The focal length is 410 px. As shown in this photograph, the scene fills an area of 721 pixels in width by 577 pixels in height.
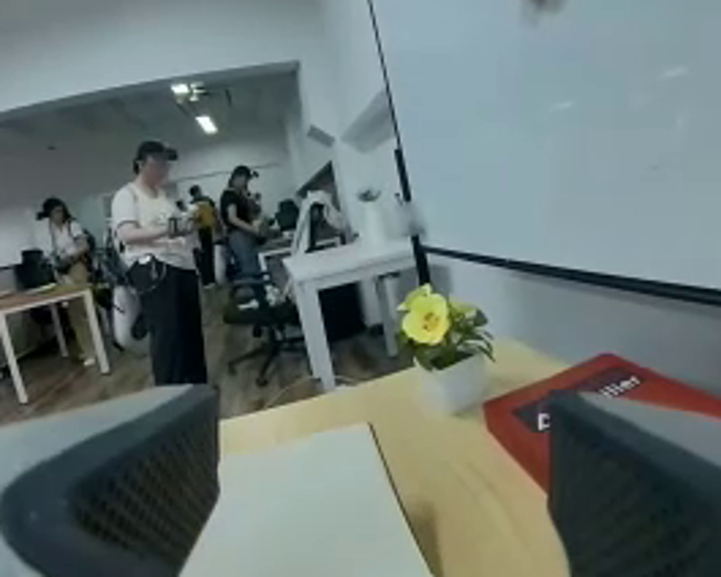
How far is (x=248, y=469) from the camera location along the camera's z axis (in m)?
0.364

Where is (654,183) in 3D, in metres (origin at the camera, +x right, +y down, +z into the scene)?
(0.349, -0.110, 0.412)

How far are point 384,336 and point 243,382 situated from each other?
3.207 ft

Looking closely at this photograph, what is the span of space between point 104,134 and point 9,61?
1.974 meters

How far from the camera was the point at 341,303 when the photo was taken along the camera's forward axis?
3087mm

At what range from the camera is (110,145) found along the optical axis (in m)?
4.275

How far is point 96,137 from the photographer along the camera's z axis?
4.221 metres

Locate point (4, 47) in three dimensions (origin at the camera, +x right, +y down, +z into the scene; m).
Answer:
(-2.830, -1.699, 2.258)

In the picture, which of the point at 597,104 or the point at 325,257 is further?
the point at 325,257

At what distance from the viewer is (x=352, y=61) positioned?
2.083 metres

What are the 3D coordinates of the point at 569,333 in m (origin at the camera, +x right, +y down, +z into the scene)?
(0.575, 0.141, 1.083)

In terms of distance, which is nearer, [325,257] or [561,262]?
[561,262]

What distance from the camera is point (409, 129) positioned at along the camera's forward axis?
1.097m

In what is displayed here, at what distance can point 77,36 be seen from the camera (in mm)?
2379

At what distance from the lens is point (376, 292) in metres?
2.678

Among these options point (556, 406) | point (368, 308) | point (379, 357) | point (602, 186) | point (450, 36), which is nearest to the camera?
point (556, 406)

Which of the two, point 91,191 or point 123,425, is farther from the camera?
point 91,191

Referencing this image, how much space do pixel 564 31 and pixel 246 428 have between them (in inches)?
28.51

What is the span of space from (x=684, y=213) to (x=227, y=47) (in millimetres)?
3142

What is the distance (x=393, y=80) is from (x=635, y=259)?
912mm

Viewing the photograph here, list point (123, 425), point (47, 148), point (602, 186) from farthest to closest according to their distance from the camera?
point (47, 148)
point (602, 186)
point (123, 425)

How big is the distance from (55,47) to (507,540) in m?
3.733

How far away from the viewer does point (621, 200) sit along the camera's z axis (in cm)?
47.0
